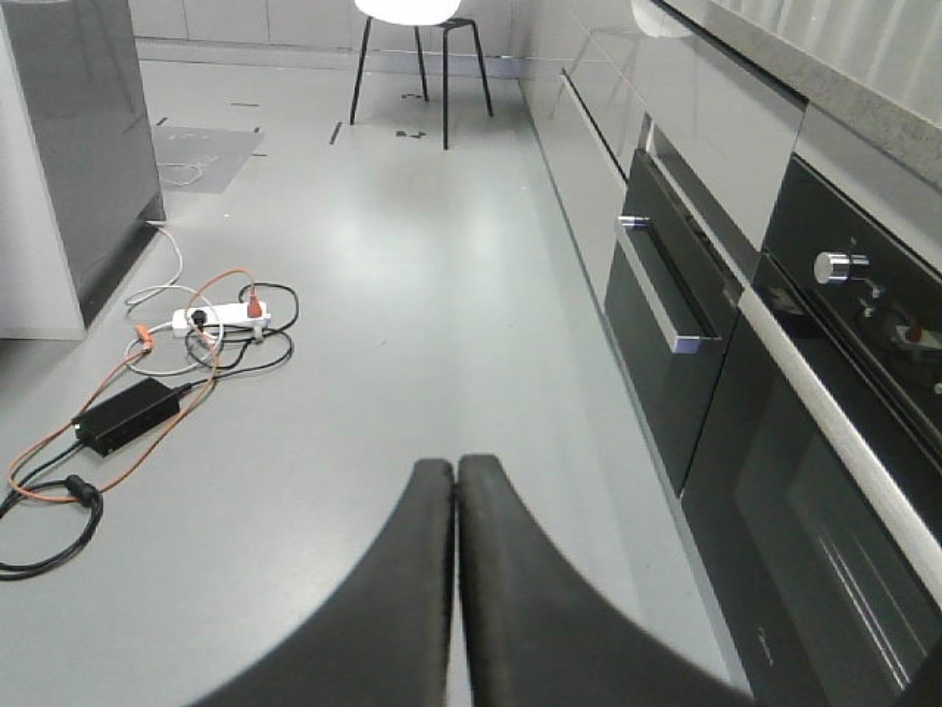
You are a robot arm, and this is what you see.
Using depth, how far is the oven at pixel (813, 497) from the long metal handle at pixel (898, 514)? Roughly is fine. ~21 centimeters.
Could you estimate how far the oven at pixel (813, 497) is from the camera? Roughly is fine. ~80 centimeters.
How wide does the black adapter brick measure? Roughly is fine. ~9 centimeters.
